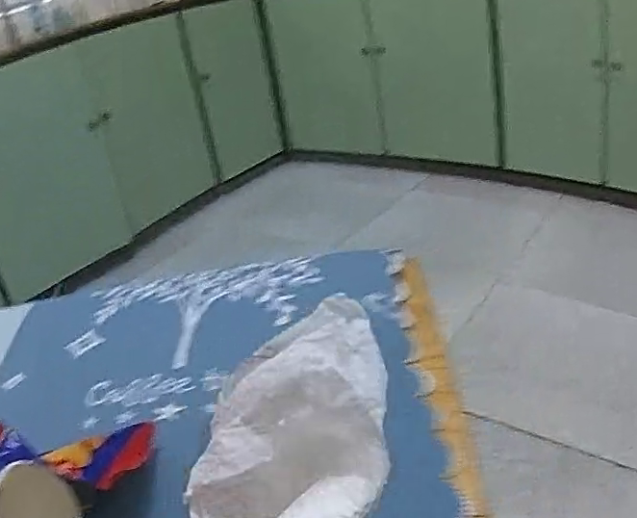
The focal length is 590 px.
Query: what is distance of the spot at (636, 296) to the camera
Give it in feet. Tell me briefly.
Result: Roughly 4.3 ft from the viewpoint.
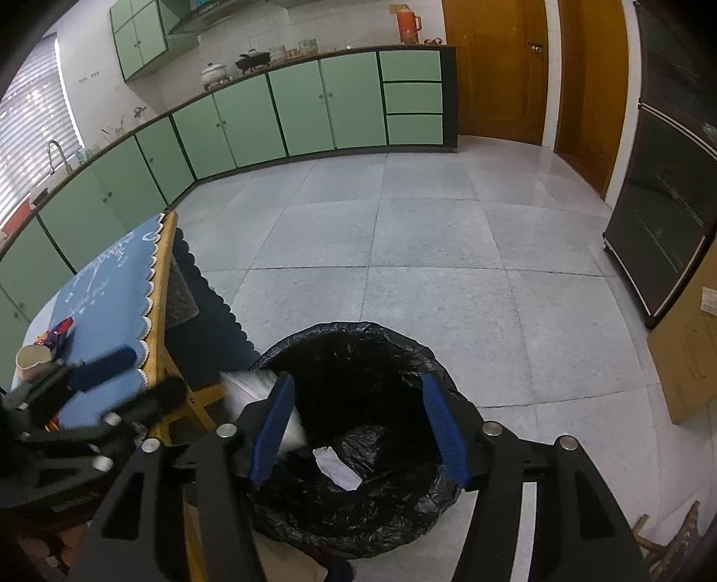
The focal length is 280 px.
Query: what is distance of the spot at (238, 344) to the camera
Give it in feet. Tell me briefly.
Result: Roughly 2.3 ft from the viewpoint.
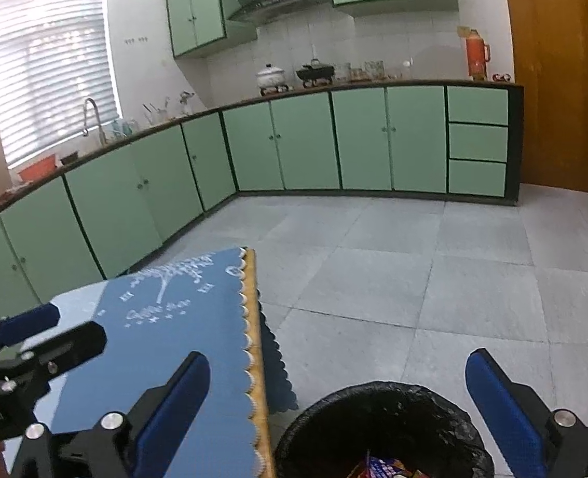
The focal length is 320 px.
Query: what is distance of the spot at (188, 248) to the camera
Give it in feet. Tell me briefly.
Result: Roughly 6.5 ft from the viewpoint.
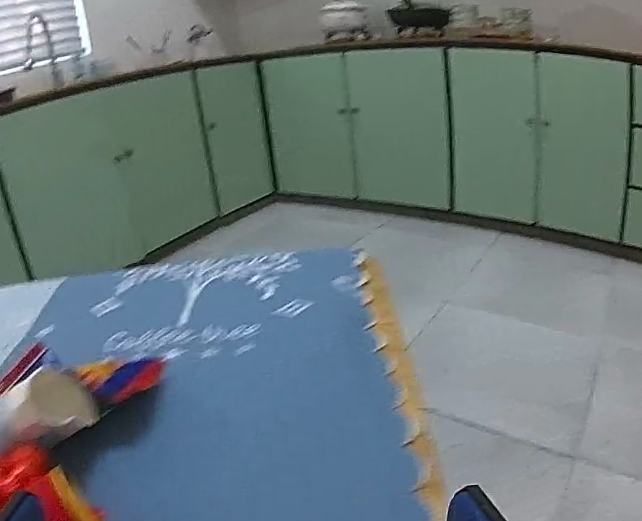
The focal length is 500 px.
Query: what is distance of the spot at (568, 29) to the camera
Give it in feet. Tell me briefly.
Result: Roughly 6.4 ft from the viewpoint.
